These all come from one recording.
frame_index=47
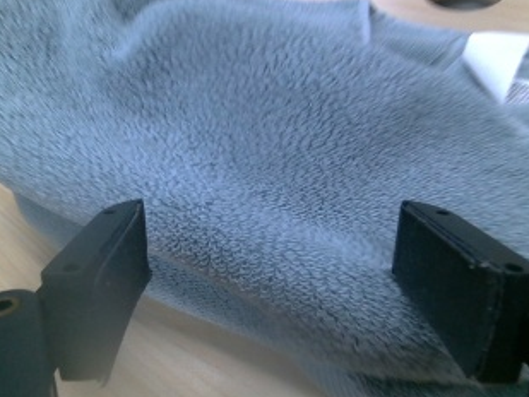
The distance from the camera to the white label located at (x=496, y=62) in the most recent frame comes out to 20 cm.
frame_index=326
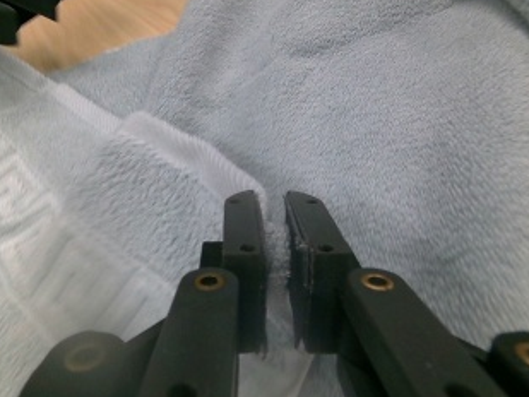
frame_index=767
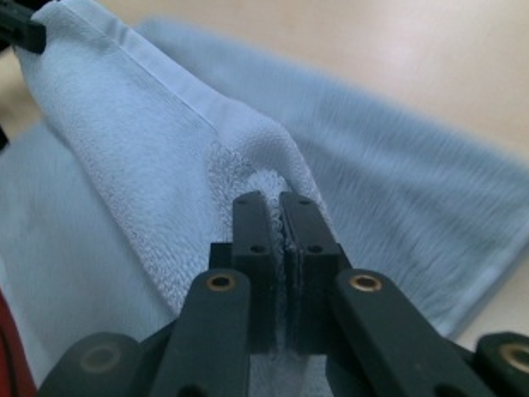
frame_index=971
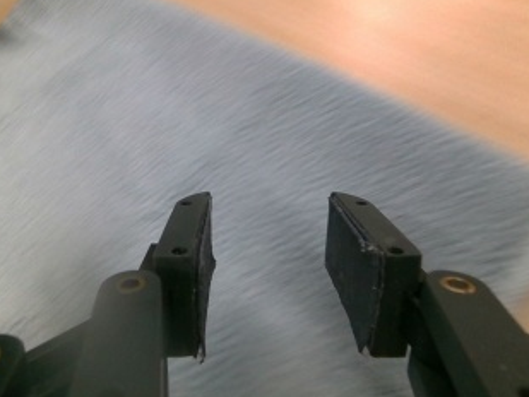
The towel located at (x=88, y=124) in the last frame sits 22 cm from the camera.
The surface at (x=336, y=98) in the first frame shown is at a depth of 16 cm.
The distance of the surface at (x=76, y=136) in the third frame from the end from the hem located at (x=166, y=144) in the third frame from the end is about 7 cm.
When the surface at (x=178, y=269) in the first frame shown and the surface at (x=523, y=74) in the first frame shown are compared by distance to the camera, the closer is the surface at (x=178, y=269) in the first frame shown.
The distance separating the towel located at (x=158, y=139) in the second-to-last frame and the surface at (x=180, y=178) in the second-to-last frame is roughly 3 cm.
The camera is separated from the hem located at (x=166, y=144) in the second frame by 18 cm.
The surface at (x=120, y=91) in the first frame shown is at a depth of 16 cm.
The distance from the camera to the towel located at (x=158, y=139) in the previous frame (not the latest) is 19 cm.
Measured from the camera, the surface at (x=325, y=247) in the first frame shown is 11 cm away.
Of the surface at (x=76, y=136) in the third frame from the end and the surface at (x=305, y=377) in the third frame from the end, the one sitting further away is the surface at (x=76, y=136) in the third frame from the end.
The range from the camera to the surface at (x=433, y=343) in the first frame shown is 9 cm.
